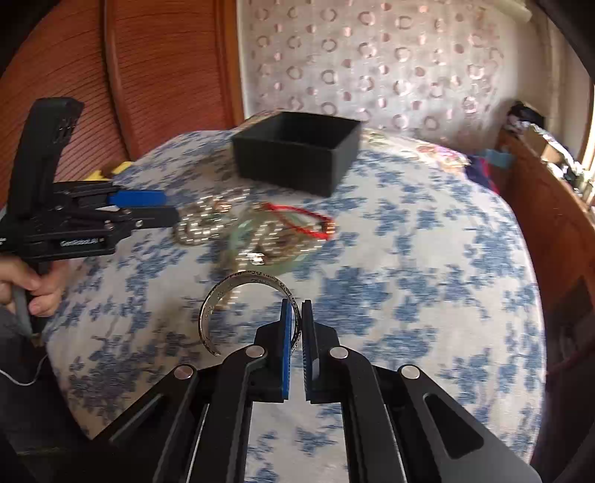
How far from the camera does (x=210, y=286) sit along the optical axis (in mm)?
170

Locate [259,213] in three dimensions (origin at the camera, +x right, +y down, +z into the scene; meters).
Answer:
(-0.037, -0.037, 0.225)

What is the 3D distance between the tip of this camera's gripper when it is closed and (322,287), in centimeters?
4.4

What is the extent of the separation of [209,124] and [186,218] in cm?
119.3

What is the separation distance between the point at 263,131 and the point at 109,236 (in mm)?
246

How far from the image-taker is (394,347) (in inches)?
5.23

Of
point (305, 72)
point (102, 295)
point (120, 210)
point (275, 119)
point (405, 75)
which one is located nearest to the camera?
point (120, 210)

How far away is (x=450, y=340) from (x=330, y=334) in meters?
0.11

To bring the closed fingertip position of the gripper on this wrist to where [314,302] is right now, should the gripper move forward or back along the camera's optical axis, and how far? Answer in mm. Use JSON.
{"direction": "forward", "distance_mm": 31}

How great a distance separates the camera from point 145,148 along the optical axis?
2.574ft

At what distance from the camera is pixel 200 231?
20.0 centimetres

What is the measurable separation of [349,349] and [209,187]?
0.847 feet

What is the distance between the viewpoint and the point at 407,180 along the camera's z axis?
0.27 m

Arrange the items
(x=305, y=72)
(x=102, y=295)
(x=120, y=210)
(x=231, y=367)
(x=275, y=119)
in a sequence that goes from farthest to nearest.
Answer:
(x=305, y=72) > (x=275, y=119) > (x=102, y=295) > (x=120, y=210) > (x=231, y=367)

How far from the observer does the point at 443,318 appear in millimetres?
143

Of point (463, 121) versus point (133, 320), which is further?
point (463, 121)

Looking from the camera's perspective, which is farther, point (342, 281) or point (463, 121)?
point (463, 121)

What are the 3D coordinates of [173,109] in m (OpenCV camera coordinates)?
(-0.600, -0.686, 0.840)

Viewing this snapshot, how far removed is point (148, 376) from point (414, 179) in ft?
1.17

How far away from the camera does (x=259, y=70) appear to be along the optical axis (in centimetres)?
171.7

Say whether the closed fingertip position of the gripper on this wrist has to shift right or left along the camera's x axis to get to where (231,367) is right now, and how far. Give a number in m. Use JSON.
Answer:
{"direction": "left", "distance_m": 0.024}

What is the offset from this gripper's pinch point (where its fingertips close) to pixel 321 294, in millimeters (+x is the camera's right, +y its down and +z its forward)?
(17, -5, 35)

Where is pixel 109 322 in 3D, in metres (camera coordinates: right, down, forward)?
(-0.164, 0.063, 0.143)

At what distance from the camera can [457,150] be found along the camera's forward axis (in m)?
1.54

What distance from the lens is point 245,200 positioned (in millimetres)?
245

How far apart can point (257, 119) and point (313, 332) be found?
145.0 cm

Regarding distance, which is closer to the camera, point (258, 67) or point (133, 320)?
point (133, 320)
